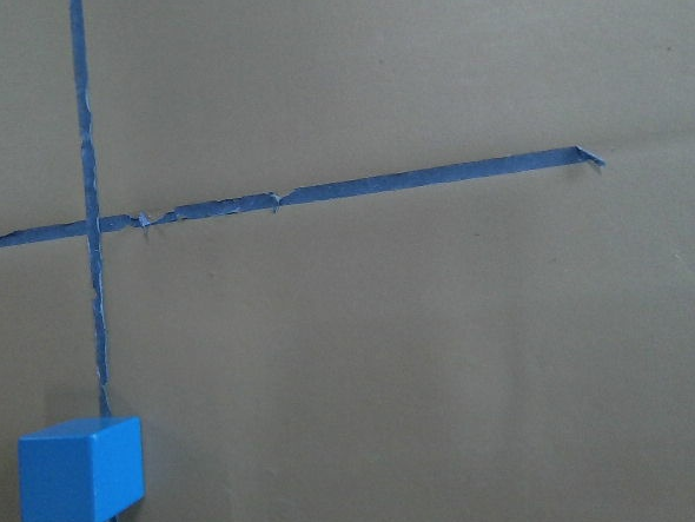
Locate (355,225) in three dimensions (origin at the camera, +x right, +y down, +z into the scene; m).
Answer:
(0.005, -0.022, 0.333)

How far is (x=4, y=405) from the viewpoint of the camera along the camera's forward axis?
14.35 inches

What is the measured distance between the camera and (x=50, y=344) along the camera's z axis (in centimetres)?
36.1

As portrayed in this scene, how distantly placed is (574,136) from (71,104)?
0.33 meters

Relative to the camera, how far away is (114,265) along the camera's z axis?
0.36 meters

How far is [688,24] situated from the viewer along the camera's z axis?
12.17 inches

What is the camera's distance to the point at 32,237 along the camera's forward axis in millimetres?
369

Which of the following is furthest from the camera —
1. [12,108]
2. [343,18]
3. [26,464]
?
[12,108]

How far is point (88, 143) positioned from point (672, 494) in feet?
1.35

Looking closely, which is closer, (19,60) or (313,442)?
(313,442)

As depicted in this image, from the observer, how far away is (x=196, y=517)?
33.7 cm

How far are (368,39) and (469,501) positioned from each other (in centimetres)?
28.2

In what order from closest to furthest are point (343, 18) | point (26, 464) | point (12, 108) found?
point (26, 464), point (343, 18), point (12, 108)

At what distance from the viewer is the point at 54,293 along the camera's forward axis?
36.3 cm

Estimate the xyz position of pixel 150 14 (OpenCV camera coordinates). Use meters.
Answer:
(-0.133, -0.166, 0.366)

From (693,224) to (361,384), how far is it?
20.6cm

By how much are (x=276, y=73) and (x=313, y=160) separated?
0.206 ft

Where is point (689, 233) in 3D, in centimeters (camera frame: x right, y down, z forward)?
(18.8, -1.5, 30.2)

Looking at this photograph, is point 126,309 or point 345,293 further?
point 126,309

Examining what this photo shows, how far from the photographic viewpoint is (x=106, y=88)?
14.45 inches

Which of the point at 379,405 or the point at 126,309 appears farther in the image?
the point at 126,309

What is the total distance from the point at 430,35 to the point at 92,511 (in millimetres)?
336

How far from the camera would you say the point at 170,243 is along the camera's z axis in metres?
0.35
